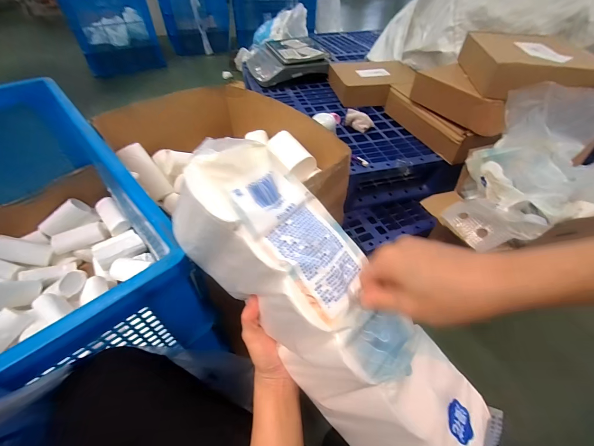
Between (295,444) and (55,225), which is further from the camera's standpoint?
(55,225)

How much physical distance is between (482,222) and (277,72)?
1.014 m

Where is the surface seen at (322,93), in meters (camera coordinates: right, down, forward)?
(0.109, -0.556, 1.167)

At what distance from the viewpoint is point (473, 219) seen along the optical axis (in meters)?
0.543

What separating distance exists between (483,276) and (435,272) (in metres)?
0.028

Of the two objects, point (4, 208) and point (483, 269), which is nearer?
point (483, 269)

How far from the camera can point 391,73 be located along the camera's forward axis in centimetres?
111.9

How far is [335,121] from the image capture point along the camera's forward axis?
780 millimetres

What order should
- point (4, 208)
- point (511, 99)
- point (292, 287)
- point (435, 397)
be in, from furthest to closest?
point (4, 208), point (511, 99), point (435, 397), point (292, 287)

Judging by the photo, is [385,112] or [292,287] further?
[385,112]

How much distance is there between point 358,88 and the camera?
1.025 metres

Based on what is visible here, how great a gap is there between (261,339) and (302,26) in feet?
7.152

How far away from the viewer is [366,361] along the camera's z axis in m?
0.229

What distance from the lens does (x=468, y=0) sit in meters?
0.925

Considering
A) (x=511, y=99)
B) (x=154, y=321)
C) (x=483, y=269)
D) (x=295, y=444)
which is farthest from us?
(x=511, y=99)

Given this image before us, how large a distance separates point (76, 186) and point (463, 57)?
1.315 meters

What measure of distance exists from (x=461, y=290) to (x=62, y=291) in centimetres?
85.8

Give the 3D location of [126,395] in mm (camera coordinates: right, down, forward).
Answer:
(-185, 188, 295)

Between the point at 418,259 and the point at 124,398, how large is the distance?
0.333 m

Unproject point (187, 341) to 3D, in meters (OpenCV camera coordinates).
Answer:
(-0.170, 0.184, 0.423)

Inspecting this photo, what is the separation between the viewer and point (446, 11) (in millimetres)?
1020

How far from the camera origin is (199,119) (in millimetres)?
751

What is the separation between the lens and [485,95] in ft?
2.237
